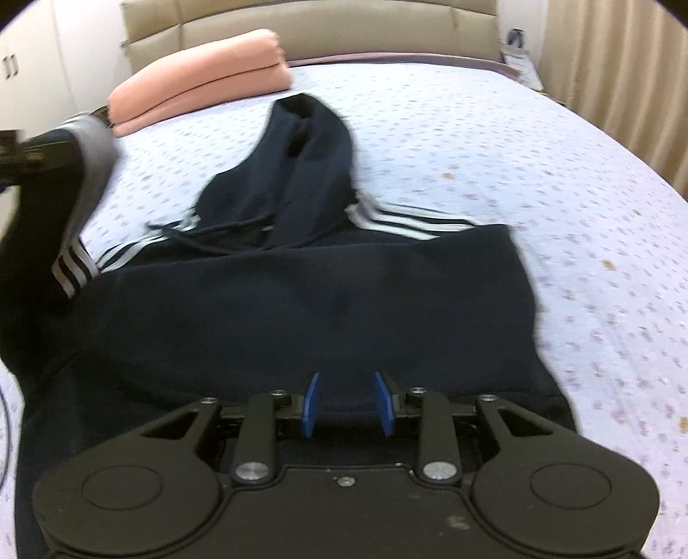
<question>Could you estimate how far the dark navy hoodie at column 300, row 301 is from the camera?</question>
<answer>25.6 centimetres</answer>
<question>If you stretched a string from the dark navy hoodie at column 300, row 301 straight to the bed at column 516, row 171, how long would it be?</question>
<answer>43.7 centimetres</answer>
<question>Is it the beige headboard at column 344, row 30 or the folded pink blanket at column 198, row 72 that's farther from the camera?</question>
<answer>the beige headboard</answer>
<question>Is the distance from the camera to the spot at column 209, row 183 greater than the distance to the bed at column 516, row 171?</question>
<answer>no</answer>
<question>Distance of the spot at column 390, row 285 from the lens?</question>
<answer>26.1 centimetres</answer>
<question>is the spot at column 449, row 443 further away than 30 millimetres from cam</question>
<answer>yes</answer>
